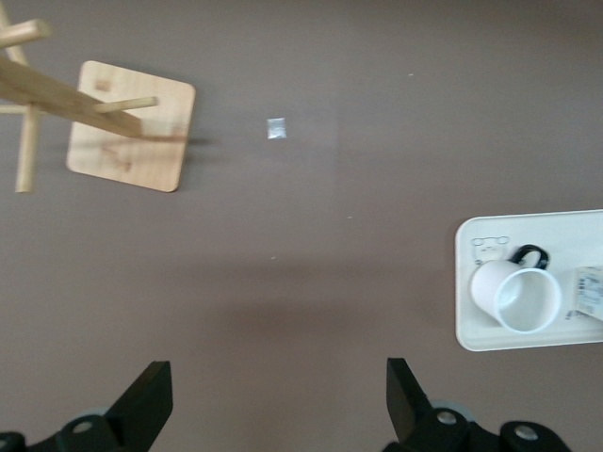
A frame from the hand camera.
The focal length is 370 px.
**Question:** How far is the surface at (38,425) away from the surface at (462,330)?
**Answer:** 27.6 inches

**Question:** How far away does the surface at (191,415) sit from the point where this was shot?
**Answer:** 23.3 inches

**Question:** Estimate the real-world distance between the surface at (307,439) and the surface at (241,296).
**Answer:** 10.6 inches

